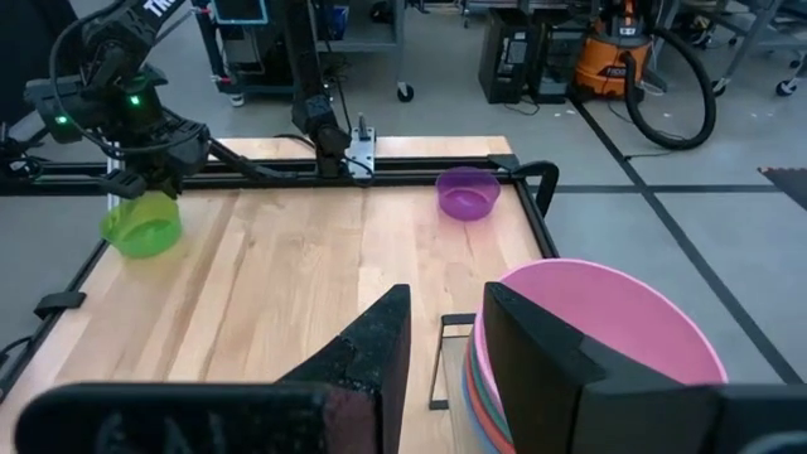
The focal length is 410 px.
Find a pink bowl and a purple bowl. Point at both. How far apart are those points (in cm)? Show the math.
Pink bowl: at (607, 303), depth ≈ 30.0 cm
Purple bowl: at (469, 189), depth ≈ 78.7 cm
Difference in the image plane ≈ 13.4 cm
Depth difference = 78.7 − 30.0 = 48.7 cm
Straight-line distance = √(difference in the image plane² + depth difference²) = √(13.4² + 48.7²) = 50.5 cm
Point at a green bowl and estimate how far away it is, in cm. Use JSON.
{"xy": [141, 226], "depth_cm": 66.5}
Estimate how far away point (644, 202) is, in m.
2.153
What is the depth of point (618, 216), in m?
2.064
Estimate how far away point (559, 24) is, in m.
2.724
